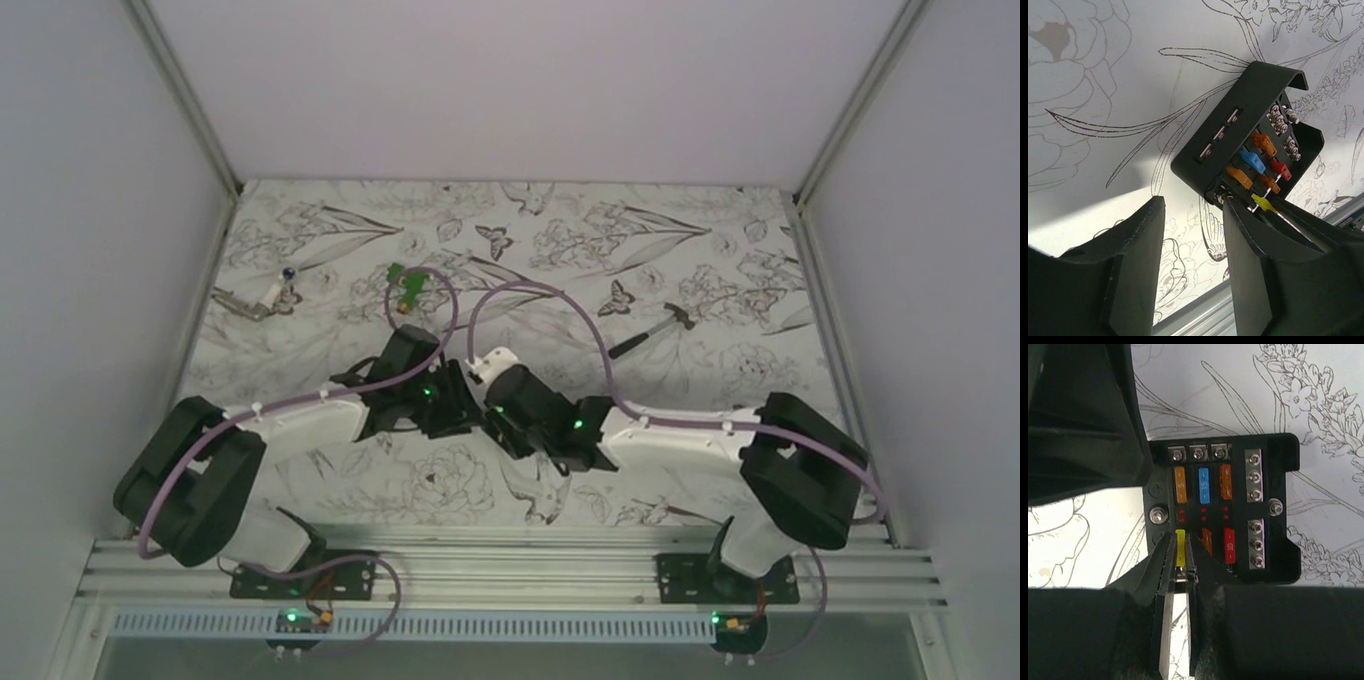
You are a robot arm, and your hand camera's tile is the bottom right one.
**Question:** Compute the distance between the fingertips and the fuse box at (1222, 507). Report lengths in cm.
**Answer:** around 3.5 cm

